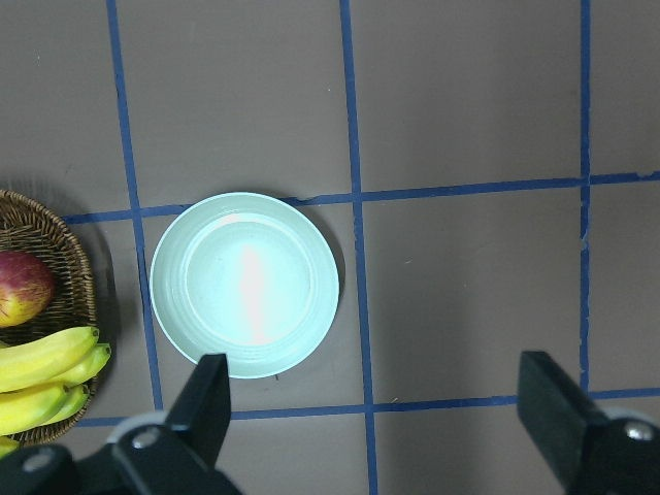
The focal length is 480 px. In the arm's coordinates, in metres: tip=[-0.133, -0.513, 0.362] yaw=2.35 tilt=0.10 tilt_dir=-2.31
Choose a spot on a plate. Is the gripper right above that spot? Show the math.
Plate: at (243, 281)
Spot straight below the gripper: (359, 245)
Error right in the image ≈ -0.124 m
Error up in the image ≈ -0.036 m
Image right, in the arm's axes = (cos(yaw), sin(yaw)) = (cos(2.35), sin(2.35)) = (-0.703, 0.711)
Image up, in the arm's axes = (-sin(yaw), cos(yaw)) = (-0.711, -0.703)
Move = error right × image right + error up × image up = -0.124 × (-0.703, 0.711) + (-0.036) × (-0.711, -0.703) = (0.113, -0.063) m
New position = tip + move = (-0.133, -0.513) + (0.113, -0.063) = (-0.020, -0.576) m
Length of the move = √(0.113² + (-0.063)²) = 0.129 m
Lined up (within 0.02 m)? 0.129 ≥ 0.02, so no
